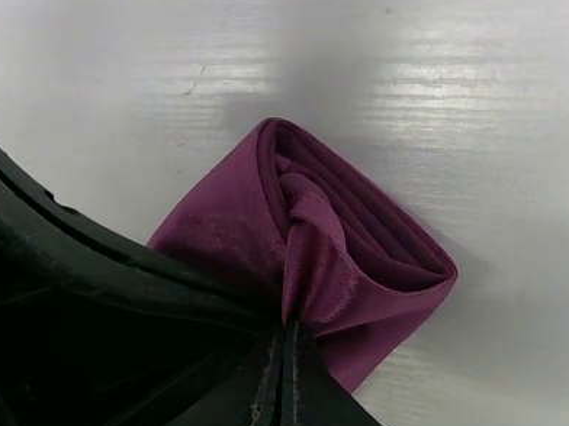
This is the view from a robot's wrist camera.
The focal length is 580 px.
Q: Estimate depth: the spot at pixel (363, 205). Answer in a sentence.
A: Looking through the camera, the spot at pixel (363, 205) is about 0.158 meters away.
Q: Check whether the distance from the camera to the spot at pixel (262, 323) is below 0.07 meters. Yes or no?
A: No.
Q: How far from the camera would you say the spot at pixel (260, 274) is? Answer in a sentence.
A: The z-distance from the camera to the spot at pixel (260, 274) is 0.150 meters.
